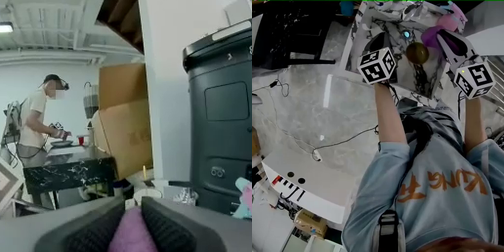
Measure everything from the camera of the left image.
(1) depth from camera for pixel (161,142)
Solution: 75.6 centimetres
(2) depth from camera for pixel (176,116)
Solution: 79.3 centimetres
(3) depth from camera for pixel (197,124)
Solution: 55.1 centimetres
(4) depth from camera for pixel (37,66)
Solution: 287.9 centimetres
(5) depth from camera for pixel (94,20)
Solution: 200.0 centimetres
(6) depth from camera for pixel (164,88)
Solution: 76.7 centimetres
